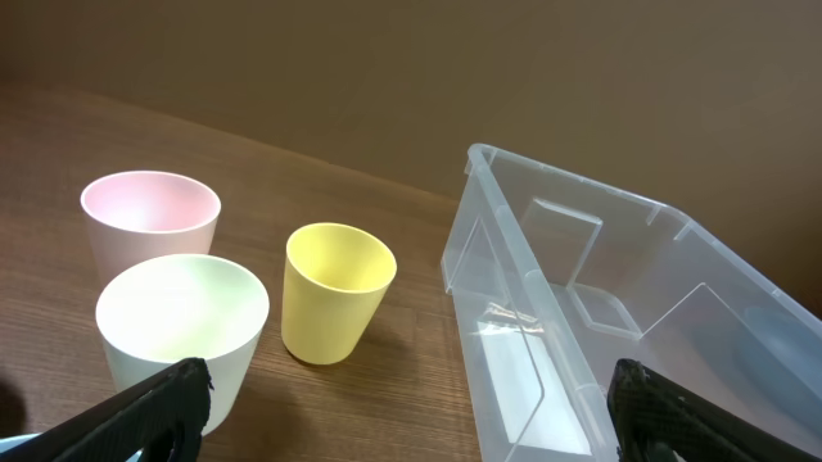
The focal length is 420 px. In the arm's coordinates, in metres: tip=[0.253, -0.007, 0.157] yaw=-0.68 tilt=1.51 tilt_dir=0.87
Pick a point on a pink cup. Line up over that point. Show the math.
Pink cup: at (152, 209)
Spot straight below the gripper: below the picture
Offset right in the picture ≈ -0.158 m
Offset up in the picture ≈ 0.202 m
Picture right, in the arm's axes = (cos(yaw), sin(yaw)) = (cos(-0.68), sin(-0.68)) = (0.778, -0.629)
Picture up, in the arm's axes = (-sin(yaw), cos(yaw)) = (0.629, 0.778)
Move = offset right · picture right + offset up · picture up = -0.158 · (0.778, -0.629) + 0.202 · (0.629, 0.778) = (0.004, 0.257) m
New position = tip + move = (0.253, -0.007) + (0.004, 0.257) = (0.257, 0.250) m
Length of the move = √(0.004² + 0.257²) = 0.257 m
Lined up to begin with (within 0.02 m)? 0.257 ≥ 0.02, so no
